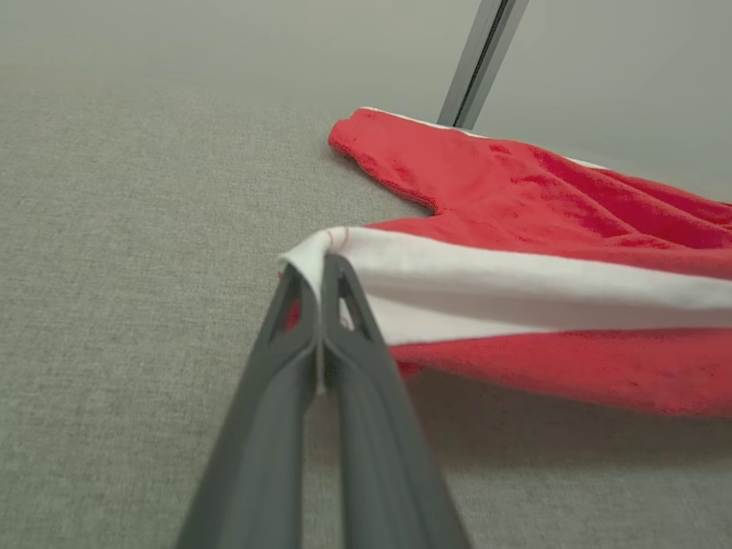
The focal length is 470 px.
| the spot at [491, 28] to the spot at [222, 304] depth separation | 48 cm |
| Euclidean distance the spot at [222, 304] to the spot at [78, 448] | 8 cm |
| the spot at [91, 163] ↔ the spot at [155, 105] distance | 10 cm |
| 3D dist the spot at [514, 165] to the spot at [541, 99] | 51 cm |
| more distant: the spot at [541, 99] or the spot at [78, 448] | the spot at [541, 99] |
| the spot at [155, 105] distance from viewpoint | 33 cm |
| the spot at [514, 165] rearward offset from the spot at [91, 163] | 7 cm |
